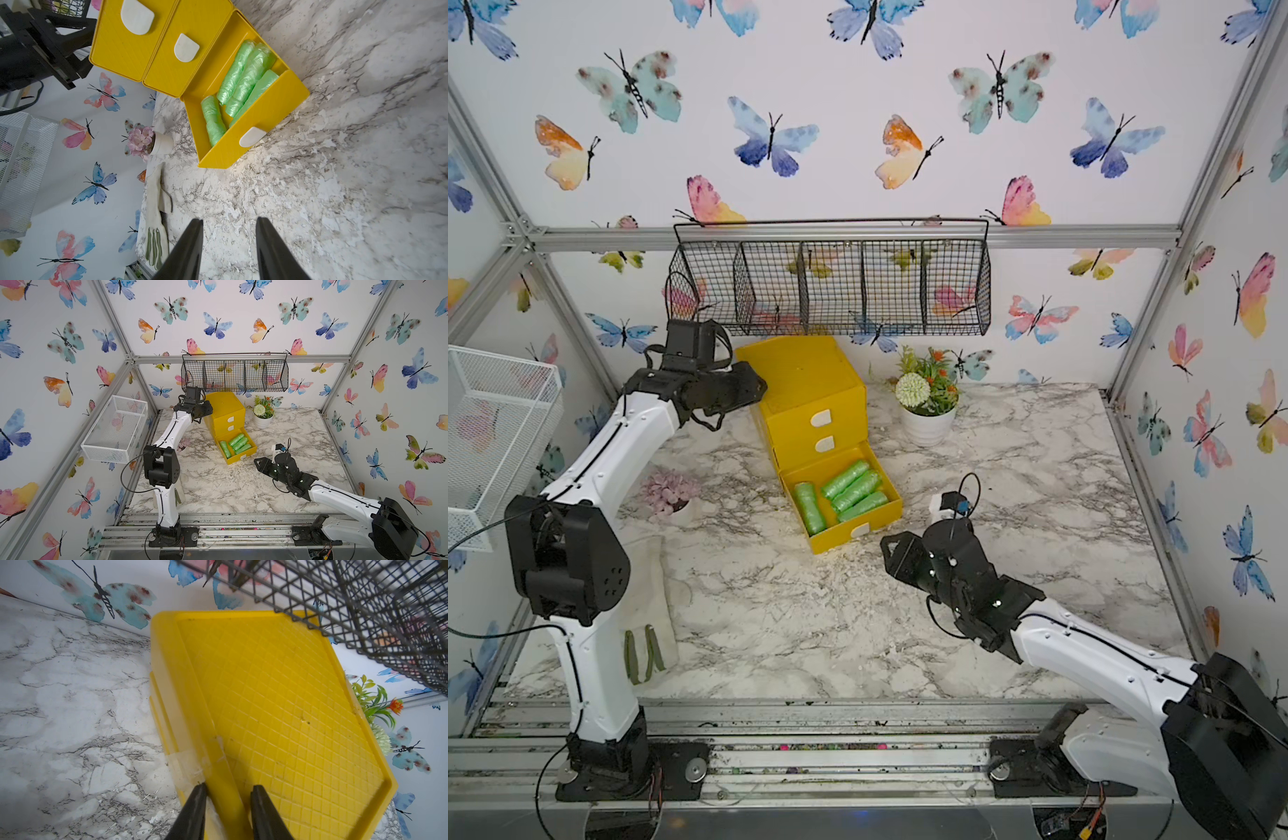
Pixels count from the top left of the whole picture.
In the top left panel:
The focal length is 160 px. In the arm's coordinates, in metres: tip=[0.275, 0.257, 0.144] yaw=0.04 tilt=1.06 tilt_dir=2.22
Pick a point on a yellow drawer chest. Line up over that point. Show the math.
Yellow drawer chest: pixel (135, 55)
Where the gripper would land: (309, 214)
Gap right in the image ≈ -0.159 m
Gap up in the image ≈ 0.212 m
Image right, in the arm's axes = (cos(yaw), sin(yaw)) = (cos(0.04), sin(0.04)) = (0.999, 0.040)
Image up, in the arm's axes = (-sin(yaw), cos(yaw)) = (-0.040, 0.999)
Move = gap right × image right + gap up × image up = -0.159 × (0.999, 0.040) + 0.212 × (-0.040, 0.999) = (-0.167, 0.205) m
Target = tip + move = (0.275, 0.257) + (-0.167, 0.205) = (0.108, 0.462) m
Distance to move = √((-0.167)² + 0.205²) = 0.264 m
Already lined up (within 0.02 m)? 0.264 ≥ 0.02, so no
